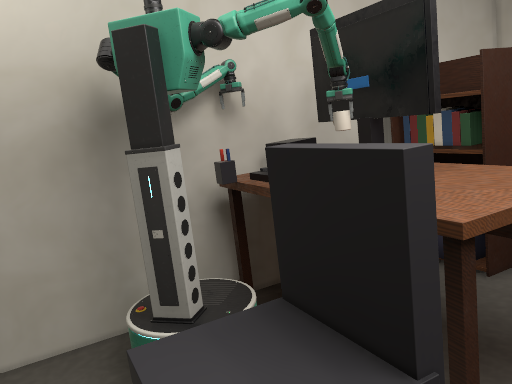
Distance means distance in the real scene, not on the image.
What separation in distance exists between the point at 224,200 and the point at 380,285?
5.767 ft

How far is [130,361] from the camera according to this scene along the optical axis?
0.952 metres

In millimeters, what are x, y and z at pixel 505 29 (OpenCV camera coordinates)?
(1963, -1279, 3397)

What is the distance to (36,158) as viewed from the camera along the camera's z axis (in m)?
2.033

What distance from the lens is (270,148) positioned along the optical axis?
42.07 inches

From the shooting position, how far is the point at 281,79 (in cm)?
259.9

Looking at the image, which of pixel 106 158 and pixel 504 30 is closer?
pixel 106 158

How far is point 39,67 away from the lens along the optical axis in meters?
2.003

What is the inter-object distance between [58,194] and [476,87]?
2.447m

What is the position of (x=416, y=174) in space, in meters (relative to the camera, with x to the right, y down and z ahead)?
(0.263, -0.029, 0.709)

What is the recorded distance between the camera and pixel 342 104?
216.0cm

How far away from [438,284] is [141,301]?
1.551m

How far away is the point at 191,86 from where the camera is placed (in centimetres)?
178.5

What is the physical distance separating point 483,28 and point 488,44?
135 mm

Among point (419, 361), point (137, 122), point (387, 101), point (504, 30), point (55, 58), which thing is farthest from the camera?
point (504, 30)

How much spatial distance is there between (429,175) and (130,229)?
1829mm

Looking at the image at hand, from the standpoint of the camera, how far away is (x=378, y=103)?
1.941 metres

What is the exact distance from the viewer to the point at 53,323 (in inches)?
84.21

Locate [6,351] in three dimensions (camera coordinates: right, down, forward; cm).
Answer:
(-118.7, 75.9, 205.4)

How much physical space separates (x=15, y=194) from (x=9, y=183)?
2.22 inches

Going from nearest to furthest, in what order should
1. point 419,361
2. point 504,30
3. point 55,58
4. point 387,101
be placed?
point 419,361 → point 387,101 → point 55,58 → point 504,30

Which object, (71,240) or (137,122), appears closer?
(137,122)

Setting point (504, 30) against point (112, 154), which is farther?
point (504, 30)
